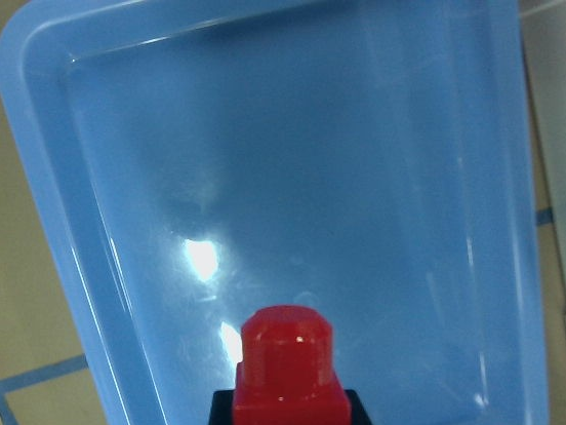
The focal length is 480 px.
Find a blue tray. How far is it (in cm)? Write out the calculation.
Pixel: (327, 184)
Opposite edges: (47, 239), (534, 233)
Span in the image = √((534 − 47)² + (239 − 233)²) = 487 px
Real span ≈ 27.0 cm
Depth = focal length × real span ÷ span in the image = 480 × 27.0 ÷ 487 = 26.6 cm
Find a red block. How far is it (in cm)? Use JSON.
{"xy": [286, 395], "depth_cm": 12.7}
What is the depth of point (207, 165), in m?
0.28
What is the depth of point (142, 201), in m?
0.28
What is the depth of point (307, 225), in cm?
28.9
